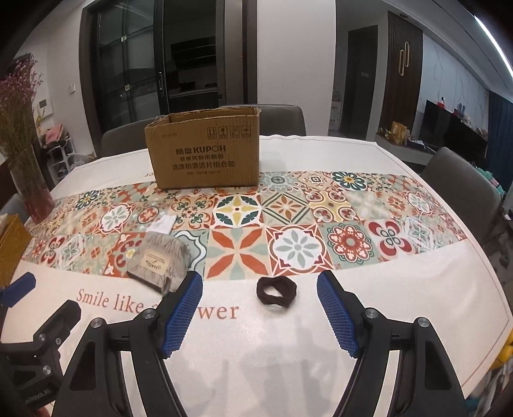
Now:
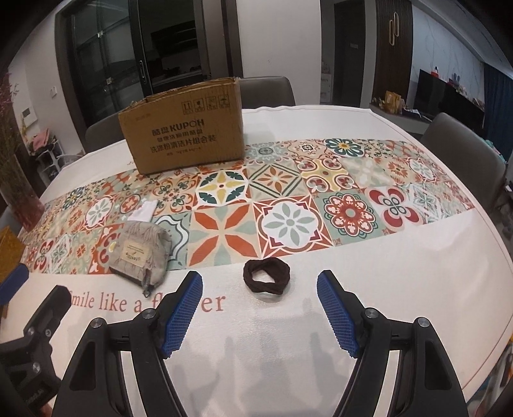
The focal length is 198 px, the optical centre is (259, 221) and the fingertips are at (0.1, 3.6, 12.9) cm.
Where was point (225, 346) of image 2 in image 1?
[236, 351]
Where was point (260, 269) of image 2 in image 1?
[270, 285]
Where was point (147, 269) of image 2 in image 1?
[168, 278]
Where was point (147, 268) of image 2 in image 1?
[167, 277]
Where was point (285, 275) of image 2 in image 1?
[292, 291]
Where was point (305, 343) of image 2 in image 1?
[307, 351]
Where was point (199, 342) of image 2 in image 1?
[212, 346]
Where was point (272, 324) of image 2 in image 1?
[279, 333]
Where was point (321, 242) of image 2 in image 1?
[323, 266]
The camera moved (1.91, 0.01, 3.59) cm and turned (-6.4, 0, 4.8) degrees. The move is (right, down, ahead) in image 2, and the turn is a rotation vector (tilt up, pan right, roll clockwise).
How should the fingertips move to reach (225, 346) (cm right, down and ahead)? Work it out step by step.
Match in image 1: (236, 351)
Lens distortion: too large to triangulate
Estimated depth ≈ 16.2 cm
Right of the camera ≈ -3.3 cm
Down from the camera ≈ 12.1 cm
Offset = (right, down, depth) - fingertips = (-3.3, 12.1, 16.2) - (0.1, 3.6, 12.9) = (-3.4, 8.5, 3.3) cm
Between the fingers? no
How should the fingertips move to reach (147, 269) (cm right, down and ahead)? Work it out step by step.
Match in image 1: (168, 278)
Lens distortion: too large to triangulate
Estimated depth ≈ 20.4 cm
Right of the camera ≈ -13.3 cm
Down from the camera ≈ 5.8 cm
Offset = (right, down, depth) - fingertips = (-13.3, 5.8, 20.4) - (0.1, 3.6, 12.9) = (-13.4, 2.2, 7.5) cm
Between the fingers? no
